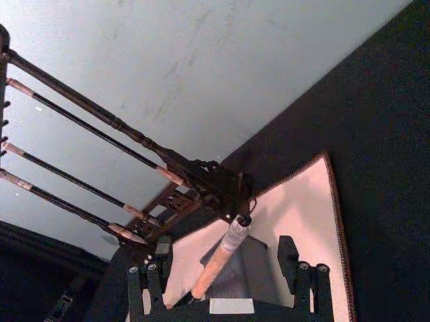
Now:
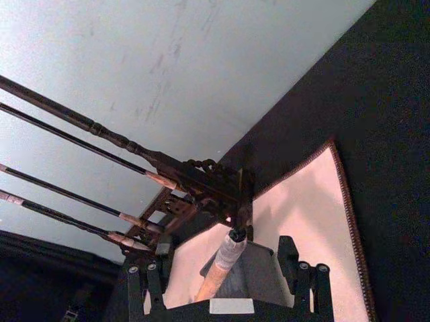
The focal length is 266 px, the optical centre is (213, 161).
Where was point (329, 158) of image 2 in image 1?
[322, 167]
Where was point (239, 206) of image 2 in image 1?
[238, 205]
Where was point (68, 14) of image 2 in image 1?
[96, 17]
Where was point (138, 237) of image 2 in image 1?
[135, 231]
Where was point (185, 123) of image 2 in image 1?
[191, 126]
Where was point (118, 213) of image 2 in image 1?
[122, 205]
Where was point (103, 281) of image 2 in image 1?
[88, 277]
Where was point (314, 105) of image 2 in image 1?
[311, 120]
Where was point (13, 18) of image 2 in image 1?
[43, 16]
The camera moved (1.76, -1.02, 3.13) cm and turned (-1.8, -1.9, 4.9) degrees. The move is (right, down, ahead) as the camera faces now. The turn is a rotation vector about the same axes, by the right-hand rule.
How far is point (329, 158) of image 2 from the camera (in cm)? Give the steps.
Match in image 1: (322, 167)
Lens distortion: small
Without the rotation = (322, 167) rotated by (1.8, 1.9, -4.9) degrees = (332, 149)
Disparity in y = 149 - 158 = -9 px, too small to triangulate
Depth by eye ≈ 24.2 cm
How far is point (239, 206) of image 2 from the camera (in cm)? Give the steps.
Match in image 1: (238, 205)
Lens distortion: small
Without the rotation = (238, 205) rotated by (1.8, 1.9, -4.9) degrees = (250, 194)
Disparity in y = 194 - 206 = -12 px
Pixels from centre = 194 - 161 = 33 px
Depth = (focal length * move down - pixels from centre * move ahead) / disparity = (266 * (-1.02) - 33 * 3.13) / (-12) = (-271.32 - 103.29) / (-12) = -374.61 / (-12) = 31.2 cm
